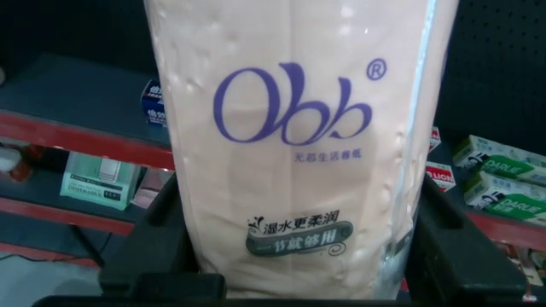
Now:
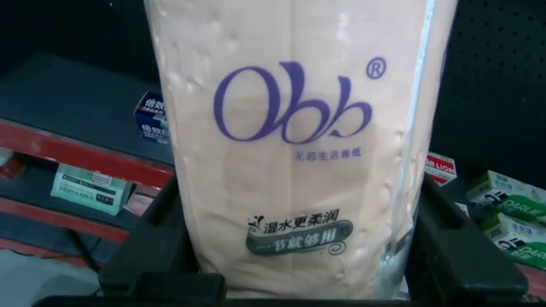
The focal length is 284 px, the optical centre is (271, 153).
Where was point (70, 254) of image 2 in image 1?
[79, 255]
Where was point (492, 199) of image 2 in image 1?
[475, 160]
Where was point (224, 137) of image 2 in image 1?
moved
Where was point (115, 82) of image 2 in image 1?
[118, 76]
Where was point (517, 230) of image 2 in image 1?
[497, 184]
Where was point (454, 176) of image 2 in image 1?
[438, 141]
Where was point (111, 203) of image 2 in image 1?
[118, 198]
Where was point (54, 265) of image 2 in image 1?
[64, 268]
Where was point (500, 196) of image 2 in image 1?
[481, 157]
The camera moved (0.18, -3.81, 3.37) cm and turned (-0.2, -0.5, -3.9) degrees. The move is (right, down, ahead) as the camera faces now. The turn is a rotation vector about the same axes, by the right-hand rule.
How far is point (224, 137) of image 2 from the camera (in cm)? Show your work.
Match in image 1: it moved, so can't triangulate
Depth ≈ 6.3 cm
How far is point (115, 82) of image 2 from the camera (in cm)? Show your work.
Match in image 1: (118, 76)
Lens distortion: small
Without the rotation = (118, 76) rotated by (0.2, 0.5, 3.9) degrees = (127, 65)
Disparity in y = 65 - 82 = -17 px
Pixels from centre = 65 - 153 = -88 px
Depth = (focal length · move down - pixels from centre · move ahead) / disparity = (284 · (-3.81) - (-88) · 3.37) / (-17) = (-1082.04 - (-296.56)) / (-17) = -785.48 / (-17) = 46.2 cm
